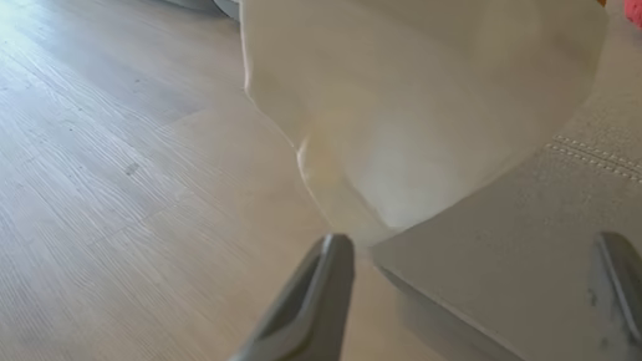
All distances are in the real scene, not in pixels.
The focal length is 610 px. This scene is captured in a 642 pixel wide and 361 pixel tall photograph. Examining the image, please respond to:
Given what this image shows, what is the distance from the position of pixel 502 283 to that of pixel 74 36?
1.71 m

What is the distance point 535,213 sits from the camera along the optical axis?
45.0 cm

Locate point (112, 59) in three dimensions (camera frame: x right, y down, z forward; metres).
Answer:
(-0.511, -0.308, 1.727)

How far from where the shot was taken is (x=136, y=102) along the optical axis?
1.48m

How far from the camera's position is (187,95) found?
4.822ft

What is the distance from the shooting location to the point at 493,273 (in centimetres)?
51.9

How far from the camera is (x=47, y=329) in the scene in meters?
0.91

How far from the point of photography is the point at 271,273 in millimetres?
905

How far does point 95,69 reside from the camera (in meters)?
1.69

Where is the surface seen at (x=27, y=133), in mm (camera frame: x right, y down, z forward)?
(-583, -96, 1435)

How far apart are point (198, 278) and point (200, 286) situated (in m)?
0.02

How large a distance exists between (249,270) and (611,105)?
61.9 cm

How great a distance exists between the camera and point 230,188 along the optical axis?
1.12m

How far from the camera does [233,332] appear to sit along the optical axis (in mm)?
825

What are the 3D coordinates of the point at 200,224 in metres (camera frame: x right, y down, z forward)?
(-0.181, 0.070, 1.043)

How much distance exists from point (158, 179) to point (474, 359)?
2.282 ft
